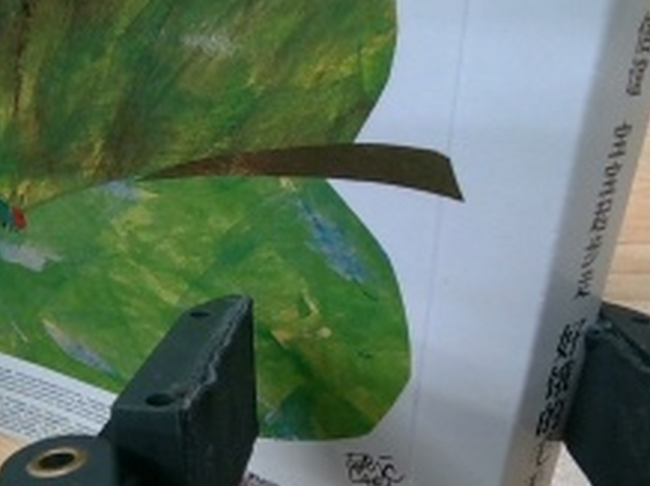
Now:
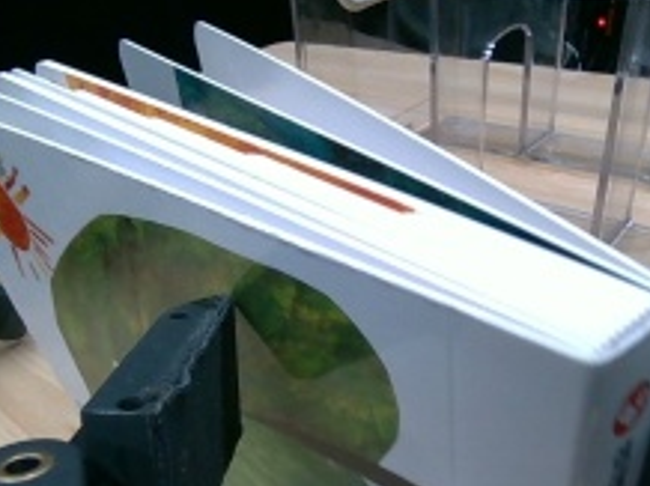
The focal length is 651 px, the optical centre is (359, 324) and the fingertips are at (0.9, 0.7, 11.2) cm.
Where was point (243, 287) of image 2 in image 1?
[43, 122]
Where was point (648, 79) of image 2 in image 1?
out of view
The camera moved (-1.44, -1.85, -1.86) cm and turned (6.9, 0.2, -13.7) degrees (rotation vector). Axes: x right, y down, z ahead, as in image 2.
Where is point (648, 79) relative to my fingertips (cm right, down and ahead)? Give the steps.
Same point in image 1: out of view, so can't triangulate
Estimated depth ≈ 26.4 cm
Right of the camera ≈ 11.8 cm
Down from the camera ≈ -10.1 cm
From the fingertips = (right, down, depth) - fingertips = (11.8, -10.1, 26.4) - (0.9, 0.7, 11.2) = (10.9, -10.8, 15.2) cm
Is that point where the fingertips would close? no
